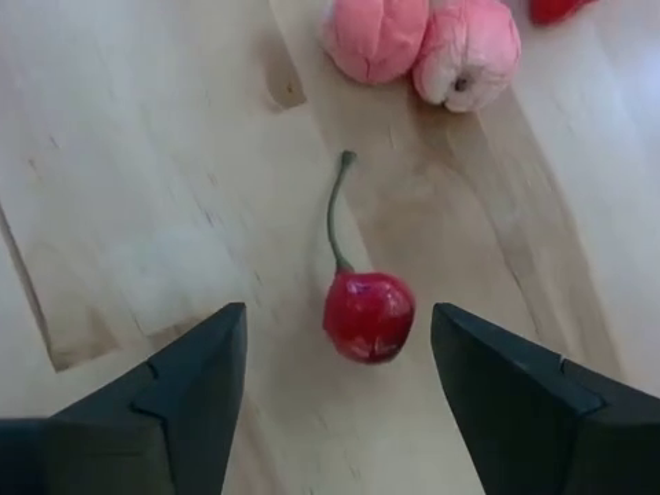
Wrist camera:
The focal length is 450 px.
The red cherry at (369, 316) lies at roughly 10.1 cm from the camera.
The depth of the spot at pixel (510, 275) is 12.8 cm.
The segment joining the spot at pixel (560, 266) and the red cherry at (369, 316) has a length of 6.4 cm.
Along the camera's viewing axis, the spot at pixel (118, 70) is 11.7 cm out.
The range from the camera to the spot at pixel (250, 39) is 12.2 cm.
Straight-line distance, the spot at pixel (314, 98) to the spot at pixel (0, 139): 8.3 cm.
